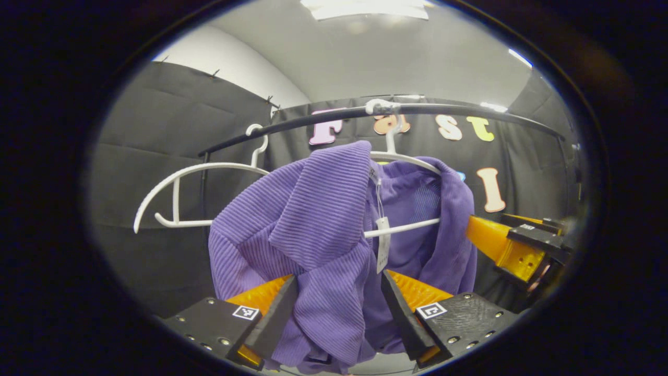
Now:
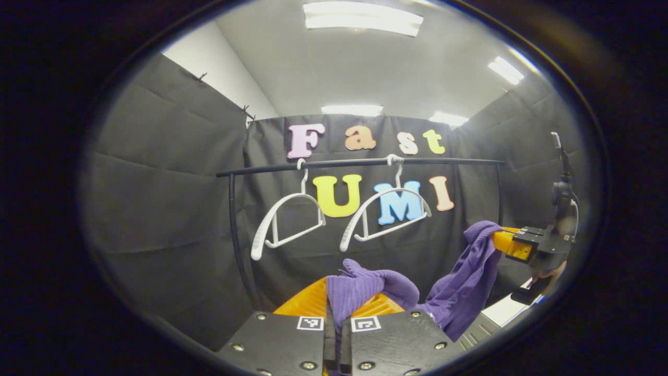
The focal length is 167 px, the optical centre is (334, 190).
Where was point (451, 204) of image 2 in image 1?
[502, 205]
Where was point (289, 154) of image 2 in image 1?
[311, 141]
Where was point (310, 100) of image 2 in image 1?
[343, 89]
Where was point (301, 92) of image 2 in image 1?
[335, 83]
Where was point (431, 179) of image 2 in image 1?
[479, 172]
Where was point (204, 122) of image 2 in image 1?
[220, 113]
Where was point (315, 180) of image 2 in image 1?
hidden
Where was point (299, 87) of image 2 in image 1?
[332, 78]
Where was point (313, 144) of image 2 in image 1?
[337, 129]
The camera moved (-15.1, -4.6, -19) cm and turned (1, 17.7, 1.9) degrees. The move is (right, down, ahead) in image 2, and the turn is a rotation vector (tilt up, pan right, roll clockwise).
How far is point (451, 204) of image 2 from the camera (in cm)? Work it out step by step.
Match in image 1: (502, 205)
Lens distortion: too large to triangulate
Estimated depth ≈ 109.9 cm
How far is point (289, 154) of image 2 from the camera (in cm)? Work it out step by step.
Match in image 1: (311, 141)
Lens distortion: too large to triangulate
Estimated depth ≈ 115.2 cm
